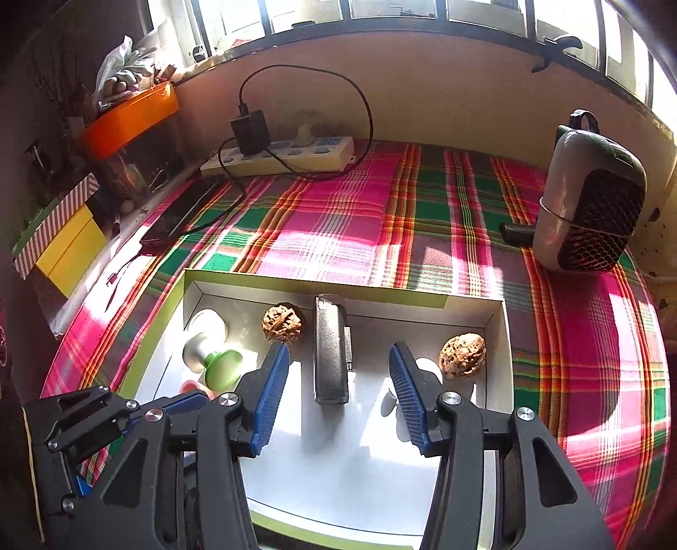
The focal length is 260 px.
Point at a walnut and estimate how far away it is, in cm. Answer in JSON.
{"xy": [283, 324], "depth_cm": 16.2}
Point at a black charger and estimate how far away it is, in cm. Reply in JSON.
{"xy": [250, 133], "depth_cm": 33.0}
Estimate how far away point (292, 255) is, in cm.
23.3
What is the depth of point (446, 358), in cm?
13.3
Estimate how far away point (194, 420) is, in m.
0.070
